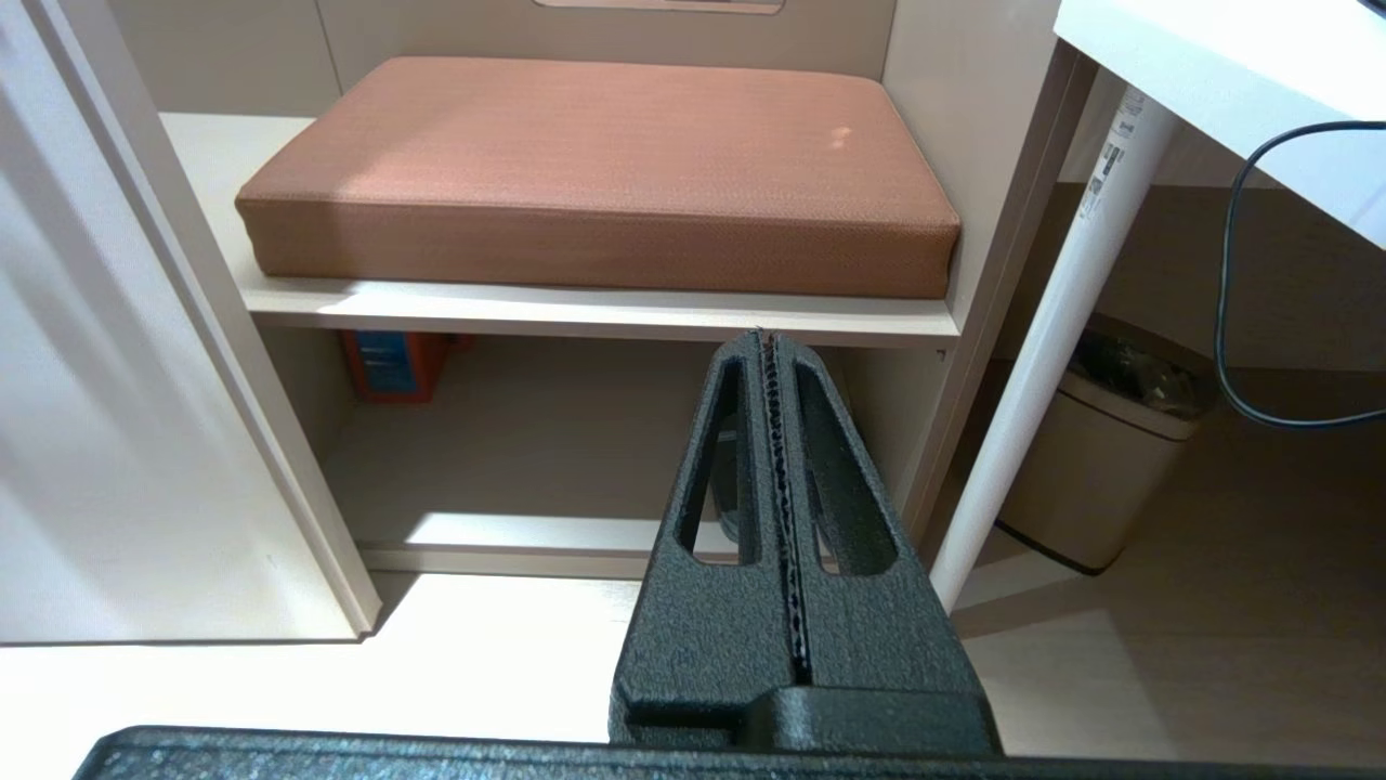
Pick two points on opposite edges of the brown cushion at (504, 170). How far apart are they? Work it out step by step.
Real size: about 67.9 cm
Edge pixels: (268, 162), (939, 186)
Size in pixels = sqrt((939 - 268)^2 + (186 - 162)^2) = 671 px
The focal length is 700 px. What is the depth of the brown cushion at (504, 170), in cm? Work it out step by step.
Depth = focal length * real size / size in pixels = 700 * 67.9 / 671 = 70.8 cm
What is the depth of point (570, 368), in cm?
117.7
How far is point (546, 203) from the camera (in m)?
0.659
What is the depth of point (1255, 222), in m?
1.173
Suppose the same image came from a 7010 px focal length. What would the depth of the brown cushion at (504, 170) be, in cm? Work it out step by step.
Depth = focal length * real size / size in pixels = 7010 * 67.9 / 671 = 709.4 cm
